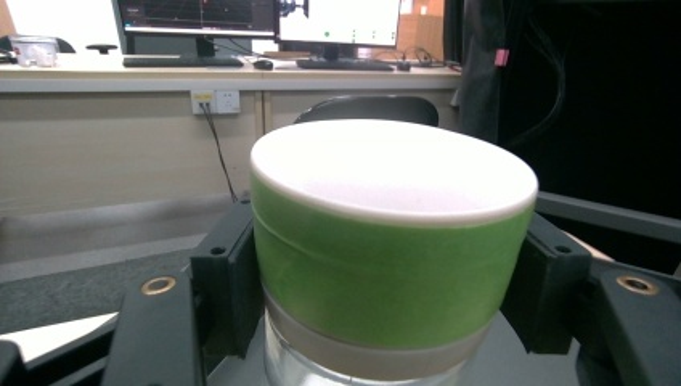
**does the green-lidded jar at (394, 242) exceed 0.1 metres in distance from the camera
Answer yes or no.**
No

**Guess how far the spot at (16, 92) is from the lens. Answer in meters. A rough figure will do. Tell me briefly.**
The depth is 1.1 metres.

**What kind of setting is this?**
An indoor office or lab workspace

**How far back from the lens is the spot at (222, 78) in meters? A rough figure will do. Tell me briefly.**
It's 1.3 metres away.

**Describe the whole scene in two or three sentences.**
In the foreground, a round green and white lid on a clear container sits between two dark gripper fingers. Behind it is a long desk with two monitors, keyboards and a mouse, with a dark chair in front. A wall socket with a cable plugged in is visible below the desktop, and the right side of the view is mostly black.

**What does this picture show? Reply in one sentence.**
A dark two-fingered gripper is around a clear container with a green and white lid, with a desk and computer monitors in the background.

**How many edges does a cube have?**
A cube has twelve edges.

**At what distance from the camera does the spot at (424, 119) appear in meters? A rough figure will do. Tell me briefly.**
It's 1.0 metres away.

